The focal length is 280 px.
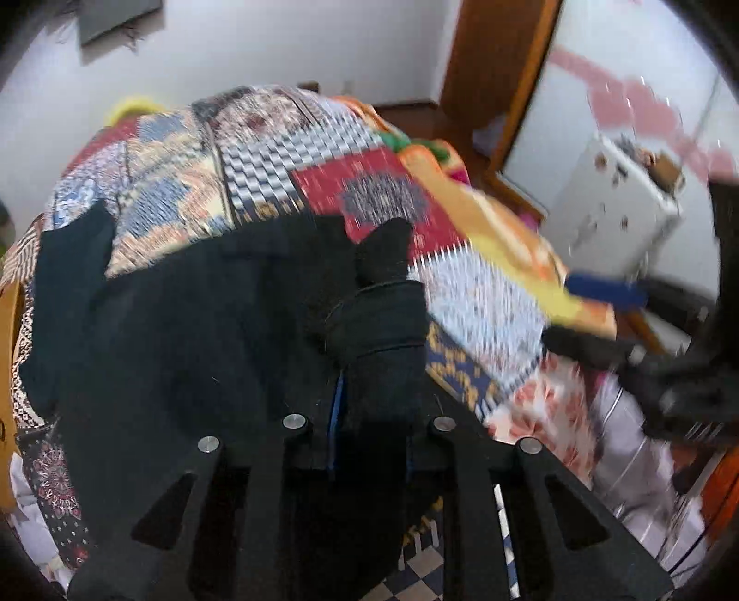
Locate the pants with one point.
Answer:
(194, 351)

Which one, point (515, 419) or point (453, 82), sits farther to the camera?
point (453, 82)

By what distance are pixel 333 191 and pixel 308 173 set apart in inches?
2.00

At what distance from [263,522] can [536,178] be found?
1418 mm

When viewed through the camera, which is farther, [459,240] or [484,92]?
[484,92]

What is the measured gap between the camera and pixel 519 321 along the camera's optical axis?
256 mm

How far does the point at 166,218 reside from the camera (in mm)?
254

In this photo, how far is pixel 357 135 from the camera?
0.399 metres

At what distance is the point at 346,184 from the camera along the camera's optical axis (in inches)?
13.90

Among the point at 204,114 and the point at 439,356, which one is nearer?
the point at 439,356

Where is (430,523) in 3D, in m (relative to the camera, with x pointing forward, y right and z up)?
(0.102, 0.028, -0.107)

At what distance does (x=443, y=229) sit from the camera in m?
0.338

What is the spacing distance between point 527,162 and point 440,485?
1.394 m

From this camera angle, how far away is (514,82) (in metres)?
1.249

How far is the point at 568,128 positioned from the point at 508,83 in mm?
866

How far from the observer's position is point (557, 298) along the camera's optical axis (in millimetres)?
280

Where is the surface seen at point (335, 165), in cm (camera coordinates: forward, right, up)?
(36.8, -5.1, 18.6)

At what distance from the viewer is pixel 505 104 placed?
1409 mm
